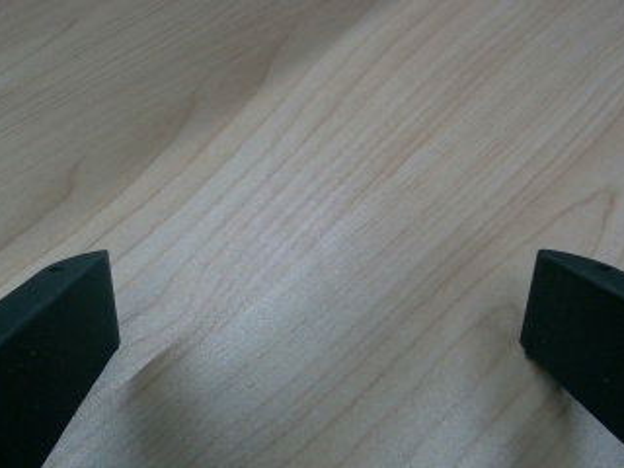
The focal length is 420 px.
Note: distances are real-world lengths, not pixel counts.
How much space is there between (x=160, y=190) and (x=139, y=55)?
113mm

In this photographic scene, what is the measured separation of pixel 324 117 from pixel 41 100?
6.44 inches

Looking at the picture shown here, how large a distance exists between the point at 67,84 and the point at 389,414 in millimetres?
245

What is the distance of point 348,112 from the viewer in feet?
0.722

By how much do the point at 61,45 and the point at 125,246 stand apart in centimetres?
17.7

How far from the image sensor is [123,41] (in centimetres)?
26.2

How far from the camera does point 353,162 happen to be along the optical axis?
0.202 meters

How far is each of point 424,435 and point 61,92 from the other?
25.3 centimetres

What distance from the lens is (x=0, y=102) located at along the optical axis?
232 millimetres

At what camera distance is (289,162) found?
0.201 meters

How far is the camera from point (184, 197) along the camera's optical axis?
0.190m

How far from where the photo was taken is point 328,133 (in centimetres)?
21.2

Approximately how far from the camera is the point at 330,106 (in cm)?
22.2

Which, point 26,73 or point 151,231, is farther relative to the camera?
point 26,73

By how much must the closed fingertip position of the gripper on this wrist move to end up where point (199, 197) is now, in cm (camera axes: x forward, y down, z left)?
(7.6, -2.4, 5.2)

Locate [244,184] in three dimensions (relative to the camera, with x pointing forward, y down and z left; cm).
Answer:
(19.3, -2.3, 3.1)

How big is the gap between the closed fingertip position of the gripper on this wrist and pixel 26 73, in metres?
0.247

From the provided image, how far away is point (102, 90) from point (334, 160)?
14.3 centimetres

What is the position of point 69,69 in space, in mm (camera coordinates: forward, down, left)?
(248, -101, 149)

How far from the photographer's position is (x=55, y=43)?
0.266 meters

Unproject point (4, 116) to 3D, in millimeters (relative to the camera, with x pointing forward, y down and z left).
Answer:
(225, -67, 173)
